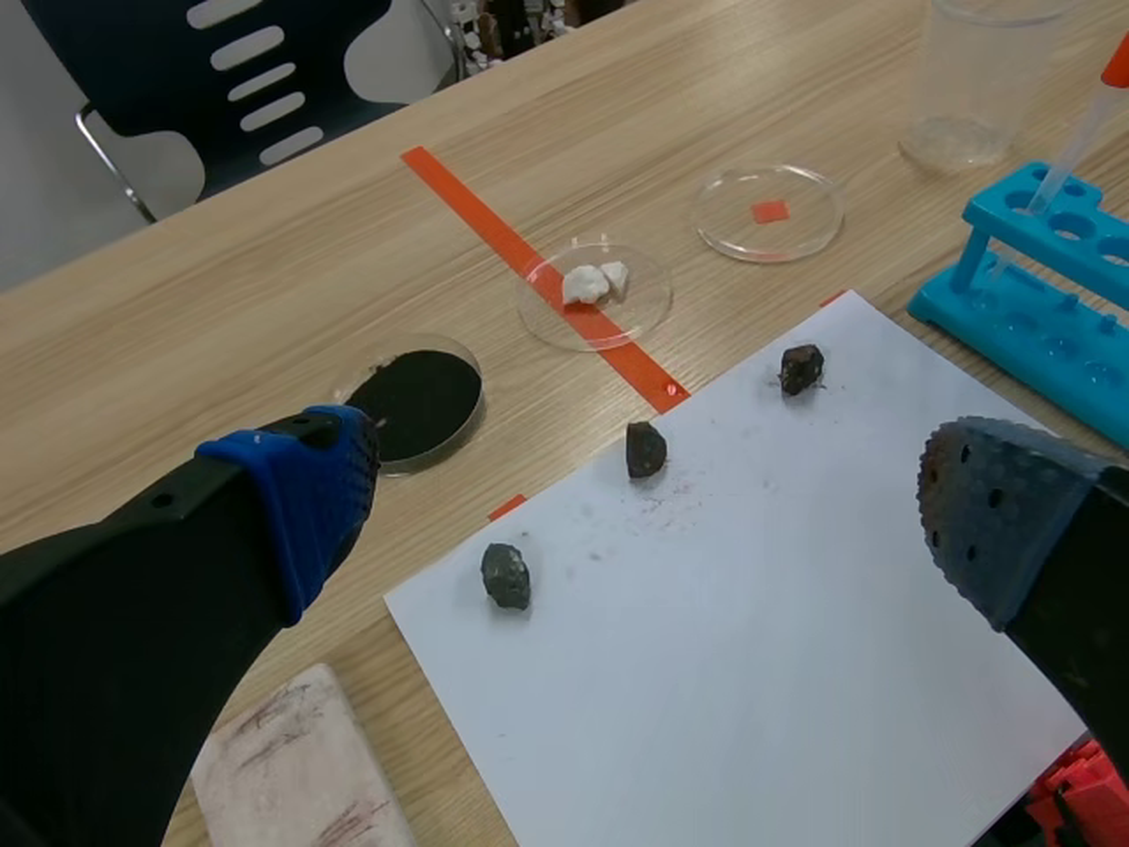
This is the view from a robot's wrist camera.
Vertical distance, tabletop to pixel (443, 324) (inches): 0.0
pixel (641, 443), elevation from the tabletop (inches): 0.8
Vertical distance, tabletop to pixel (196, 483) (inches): 8.9
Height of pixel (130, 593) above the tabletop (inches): 9.1
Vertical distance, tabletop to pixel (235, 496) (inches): 8.8
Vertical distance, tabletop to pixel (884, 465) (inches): 0.0
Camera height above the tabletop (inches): 11.4
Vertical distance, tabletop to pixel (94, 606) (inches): 9.2
